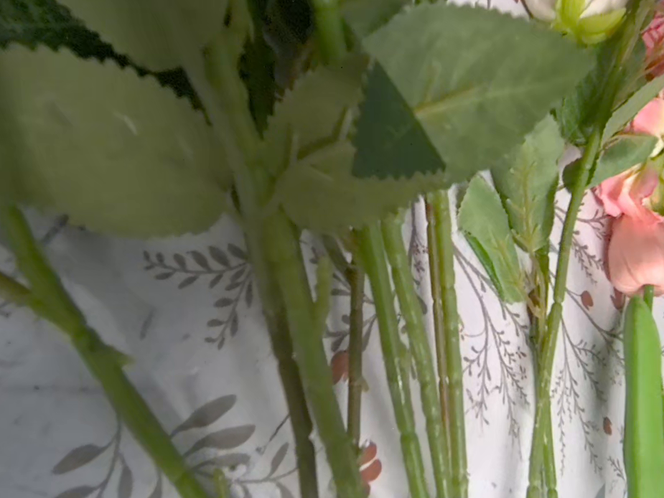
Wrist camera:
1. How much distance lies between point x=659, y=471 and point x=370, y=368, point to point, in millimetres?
137
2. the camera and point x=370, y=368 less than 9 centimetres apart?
nope
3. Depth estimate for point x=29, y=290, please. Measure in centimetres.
11.6
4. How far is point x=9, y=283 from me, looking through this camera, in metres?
0.115
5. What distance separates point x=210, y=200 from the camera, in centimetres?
10.1
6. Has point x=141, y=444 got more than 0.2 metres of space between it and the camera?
nope
